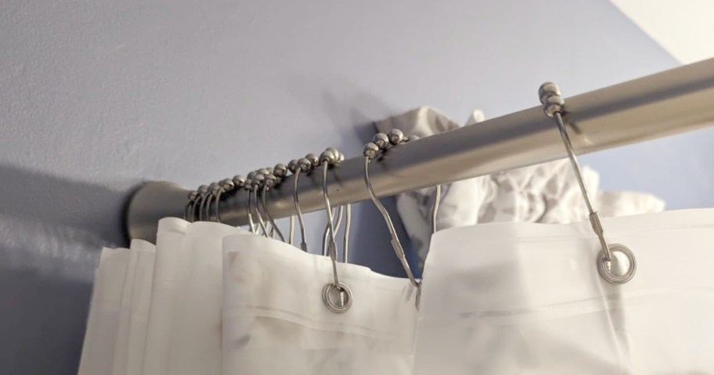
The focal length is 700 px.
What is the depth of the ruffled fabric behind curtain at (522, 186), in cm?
88.7
